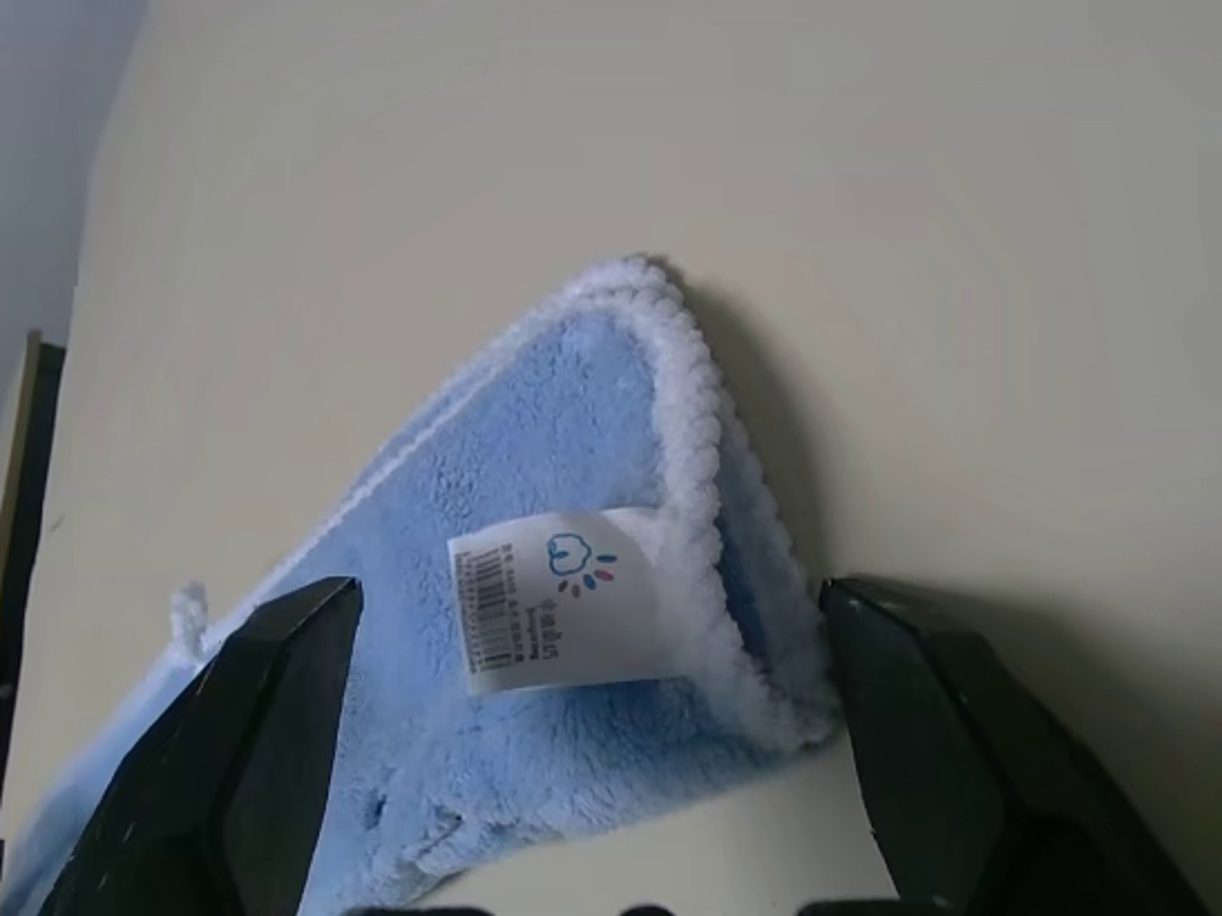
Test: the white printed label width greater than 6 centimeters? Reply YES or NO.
NO.
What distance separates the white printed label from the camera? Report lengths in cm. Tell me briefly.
Around 10.7 centimeters.
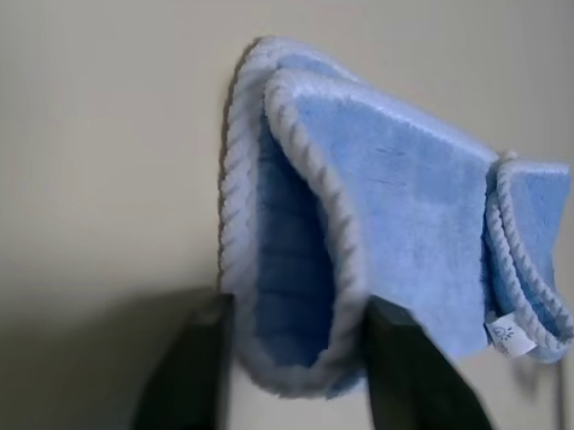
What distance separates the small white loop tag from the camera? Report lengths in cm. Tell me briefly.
Around 24.7 centimeters.
